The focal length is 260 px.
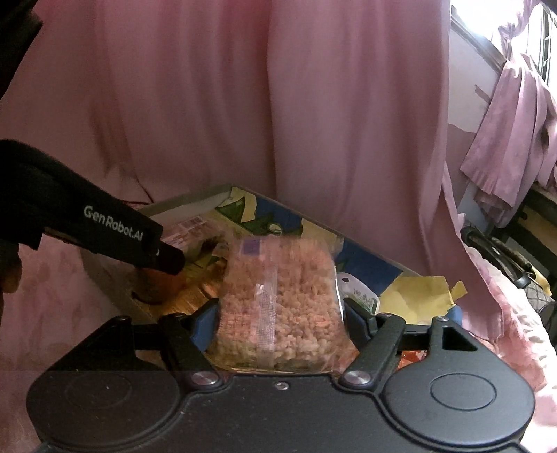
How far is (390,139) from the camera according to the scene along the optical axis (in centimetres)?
44.3

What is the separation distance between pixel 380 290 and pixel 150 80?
0.527m

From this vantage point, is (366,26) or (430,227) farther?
(430,227)

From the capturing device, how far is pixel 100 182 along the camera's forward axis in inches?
11.48

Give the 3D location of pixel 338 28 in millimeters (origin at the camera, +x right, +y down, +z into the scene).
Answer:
(95, -358, 324)

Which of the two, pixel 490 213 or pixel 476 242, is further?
pixel 490 213

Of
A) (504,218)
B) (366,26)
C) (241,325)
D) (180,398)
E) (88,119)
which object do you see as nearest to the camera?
(180,398)

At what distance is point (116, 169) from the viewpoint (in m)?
0.329

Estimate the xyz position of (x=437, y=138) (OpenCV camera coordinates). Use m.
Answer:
(0.281, -0.184, 0.383)

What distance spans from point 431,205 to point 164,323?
1.641ft

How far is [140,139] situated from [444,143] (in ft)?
1.890

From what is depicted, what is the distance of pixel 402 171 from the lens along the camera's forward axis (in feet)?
1.484

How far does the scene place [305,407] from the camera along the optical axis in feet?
0.157

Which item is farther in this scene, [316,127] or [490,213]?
[490,213]

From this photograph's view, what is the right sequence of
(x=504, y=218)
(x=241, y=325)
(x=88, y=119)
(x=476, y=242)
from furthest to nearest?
1. (x=504, y=218)
2. (x=476, y=242)
3. (x=88, y=119)
4. (x=241, y=325)

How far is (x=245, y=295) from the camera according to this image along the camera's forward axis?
0.427 feet

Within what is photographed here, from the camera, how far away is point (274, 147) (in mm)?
462

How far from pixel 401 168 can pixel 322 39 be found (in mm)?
280

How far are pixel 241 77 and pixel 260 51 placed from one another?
0.215 feet

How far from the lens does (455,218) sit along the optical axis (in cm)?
42.2

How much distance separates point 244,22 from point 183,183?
317 millimetres

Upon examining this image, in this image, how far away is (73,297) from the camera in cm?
15.9

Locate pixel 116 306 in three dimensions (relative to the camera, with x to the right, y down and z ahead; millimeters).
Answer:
(-133, 53, 174)
